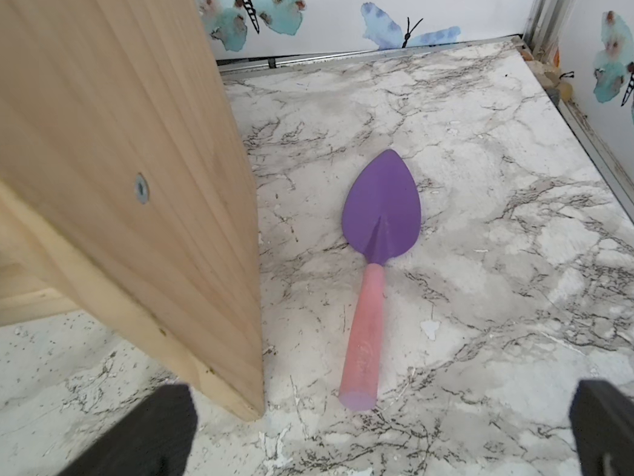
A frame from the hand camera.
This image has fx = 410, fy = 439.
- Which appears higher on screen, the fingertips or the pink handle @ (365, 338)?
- the pink handle @ (365, 338)
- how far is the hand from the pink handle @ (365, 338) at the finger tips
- 20.0 centimeters
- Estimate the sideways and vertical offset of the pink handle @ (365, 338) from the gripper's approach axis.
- left 0.6 centimeters, down 13.5 centimeters
